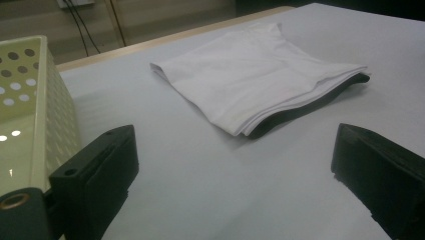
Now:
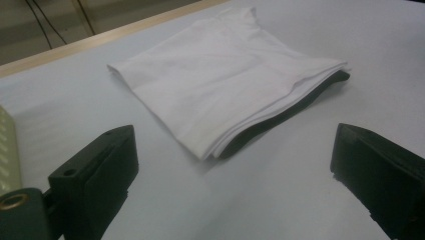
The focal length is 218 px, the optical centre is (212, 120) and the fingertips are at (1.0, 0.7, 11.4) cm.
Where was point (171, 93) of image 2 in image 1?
[206, 87]
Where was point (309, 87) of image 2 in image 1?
[331, 85]
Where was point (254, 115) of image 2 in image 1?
[280, 104]
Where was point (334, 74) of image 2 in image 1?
[354, 76]
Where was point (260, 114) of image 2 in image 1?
[286, 103]
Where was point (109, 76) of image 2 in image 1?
[151, 73]
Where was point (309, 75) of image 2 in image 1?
[331, 75]
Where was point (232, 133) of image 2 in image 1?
[261, 115]
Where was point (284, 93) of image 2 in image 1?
[307, 89]
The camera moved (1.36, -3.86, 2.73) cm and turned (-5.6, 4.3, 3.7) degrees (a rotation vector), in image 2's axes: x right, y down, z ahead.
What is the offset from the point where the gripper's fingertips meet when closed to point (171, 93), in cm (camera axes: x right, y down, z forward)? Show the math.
Match in image 1: (206, 87)
Lens distortion: small
Without the rotation = (206, 87) rotated by (5.6, -4.3, -3.7) degrees = (186, 66)
Disparity in y = 66 − 93 = -27 px
Pixels from centre = 66 − 120 = -54 px
Depth = (focal length × move down − pixels from centre × move ahead) ÷ disparity = (218 × (-3.86) − (-54) × 2.73) ÷ (-27) = (-841.48 − (-147.42)) ÷ (-27) = -694.06 ÷ (-27) = 25.7 cm
Right of the camera = (x − centre x) × depth ÷ focal length = (171 − 212) × 25.7 ÷ 218 = -4.8 cm
Down from the camera = (y − centre y) × depth ÷ focal length = (93 − 120) × 25.7 ÷ 218 = -3.2 cm
Offset = (right, down, depth) − fingertips = (-4.8, -3.2, 25.7) − (1.0, 0.7, 11.4) = (-5.8, -3.9, 14.3) cm
Would the fingertips close on that exact spot? no
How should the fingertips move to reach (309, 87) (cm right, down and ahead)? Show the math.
Match in image 1: (331, 85)
Lens distortion: small
Without the rotation = (331, 85) rotated by (5.6, -4.3, -3.7) degrees = (310, 57)
Disparity in y = 57 − 87 = -30 px
Pixels from centre = 57 − 120 = -63 px
Depth = (focal length × move down − pixels from centre × move ahead) ÷ disparity = (218 × (-3.86) − (-63) × 2.73) ÷ (-30) = (-841.48 − (-171.99)) ÷ (-30) = -669.49 ÷ (-30) = 22.3 cm
Right of the camera = (x − centre x) × depth ÷ focal length = (309 − 212) × 22.3 ÷ 218 = 9.9 cm
Down from the camera = (y − centre y) × depth ÷ focal length = (87 − 120) × 22.3 ÷ 218 = -3.4 cm
Offset = (right, down, depth) − fingertips = (9.9, -3.4, 22.3) − (1.0, 0.7, 11.4) = (8.9, -4.1, 10.9) cm
Would the fingertips close on that exact spot? no
